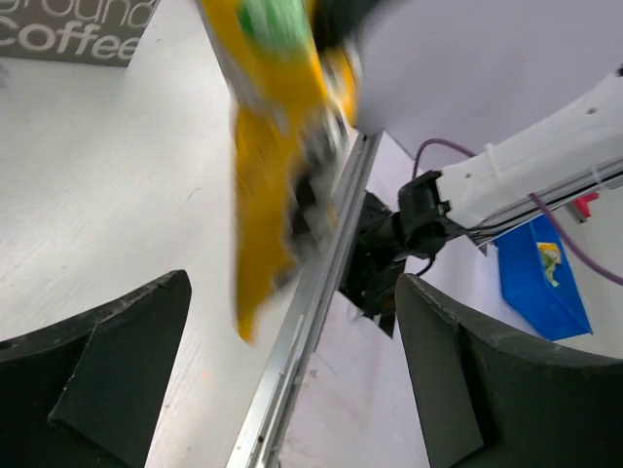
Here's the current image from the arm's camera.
Looking at this photo, what's the depth of the metal rail at (x=311, y=312), in cm? -> 44.3
From the camera, how far is the blue bin at (x=540, y=268), in cm? -> 75.7
Estimate the distance between the camera and the blurred packet at (x=273, y=146). Give it in cm. -> 10.1
What is the distance between the camera and the spot at pixel (x=46, y=108), in cm? -> 33.7
